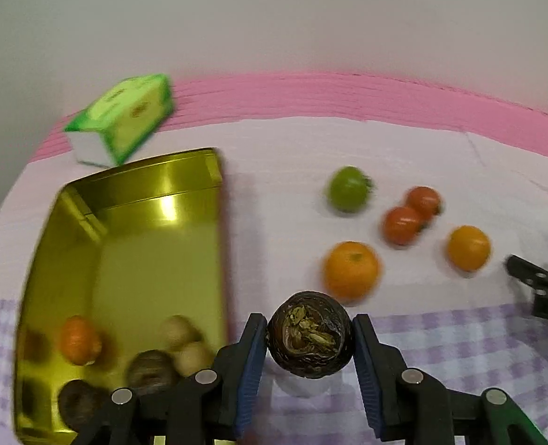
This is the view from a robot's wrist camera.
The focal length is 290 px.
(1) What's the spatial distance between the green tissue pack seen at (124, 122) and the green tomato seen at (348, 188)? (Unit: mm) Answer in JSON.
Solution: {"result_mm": 273}
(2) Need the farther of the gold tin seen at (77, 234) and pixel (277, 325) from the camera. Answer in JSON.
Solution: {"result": "gold tin seen at (77, 234)"}
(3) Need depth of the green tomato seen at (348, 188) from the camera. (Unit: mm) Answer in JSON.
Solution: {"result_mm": 231}
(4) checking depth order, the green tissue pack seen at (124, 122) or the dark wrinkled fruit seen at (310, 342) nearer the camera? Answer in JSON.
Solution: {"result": "dark wrinkled fruit"}
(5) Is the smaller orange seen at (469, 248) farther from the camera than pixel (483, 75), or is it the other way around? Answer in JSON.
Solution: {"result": "pixel (483, 75)"}
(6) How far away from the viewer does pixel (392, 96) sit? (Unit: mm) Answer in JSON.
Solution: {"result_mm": 382}
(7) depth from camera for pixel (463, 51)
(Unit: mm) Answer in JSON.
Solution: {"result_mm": 352}
